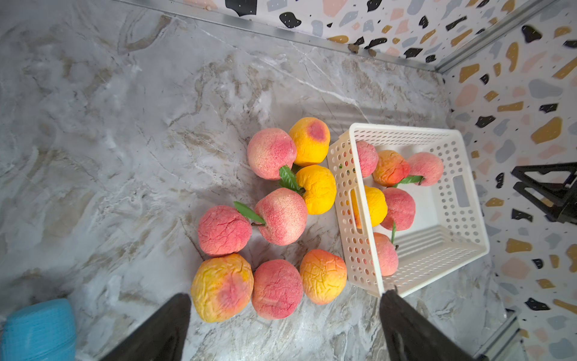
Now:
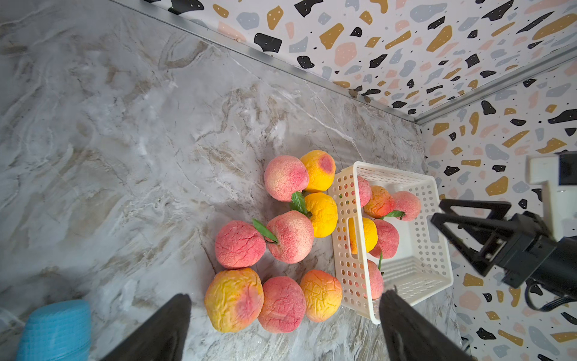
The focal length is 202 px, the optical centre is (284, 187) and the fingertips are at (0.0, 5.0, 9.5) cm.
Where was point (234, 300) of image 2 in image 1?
[215, 289]
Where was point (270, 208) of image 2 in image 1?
[261, 188]
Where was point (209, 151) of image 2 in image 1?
[185, 135]
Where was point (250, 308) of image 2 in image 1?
[234, 296]
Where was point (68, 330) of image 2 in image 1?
[44, 329]
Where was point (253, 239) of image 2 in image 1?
[233, 224]
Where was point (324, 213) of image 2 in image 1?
[318, 187]
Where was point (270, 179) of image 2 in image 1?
[251, 157]
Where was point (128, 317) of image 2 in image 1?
[116, 312]
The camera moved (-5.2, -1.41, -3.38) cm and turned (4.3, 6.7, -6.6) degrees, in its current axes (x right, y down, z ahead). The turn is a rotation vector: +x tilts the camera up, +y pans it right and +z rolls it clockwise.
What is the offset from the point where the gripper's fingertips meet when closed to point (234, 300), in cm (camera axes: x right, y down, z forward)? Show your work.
In image 1: (215, 289)
Lens distortion: small
With the camera's turn undone = (215, 289) rotated by (-4.3, -6.7, 6.6) degrees = (170, 304)
Disparity in x = 170 - 234 = -64 px
Pixels from centre = 170 - 284 = -114 px
Depth = (focal length * move right - pixels from centre * move ahead) / disparity = (202 * (-5.2) - (-114) * (-3.38)) / (-64) = (-1050.4 - 385.32) / (-64) = -1435.72 / (-64) = 22.4 cm
Right of the camera ~ -5.6 cm
Down from the camera ~ 11.6 cm
From the fingertips = (right, down, depth) - fingertips = (-5.6, 11.6, 22.4) - (0.0, 5.0, 9.5) = (-5.6, 6.6, 12.9) cm
Would the fingertips close on that exact spot? no
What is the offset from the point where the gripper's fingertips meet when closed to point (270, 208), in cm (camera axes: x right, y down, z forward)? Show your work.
In image 1: (261, 188)
Lens distortion: small
With the camera's turn undone = (261, 188) rotated by (-4.3, -6.7, 6.6) degrees = (236, 199)
Disparity in x = 236 - 270 = -34 px
Pixels from centre = 236 - 284 = -48 px
Depth = (focal length * move right - pixels from centre * move ahead) / disparity = (202 * (-5.2) - (-48) * (-3.38)) / (-34) = (-1050.4 - 162.24) / (-34) = -1212.64 / (-34) = 35.7 cm
Right of the camera ~ -2.5 cm
Down from the camera ~ 3.4 cm
From the fingertips = (right, down, depth) - fingertips = (-2.5, 3.4, 35.7) - (0.0, 5.0, 9.5) = (-2.5, -1.6, 26.2) cm
Would the fingertips close on that exact spot? no
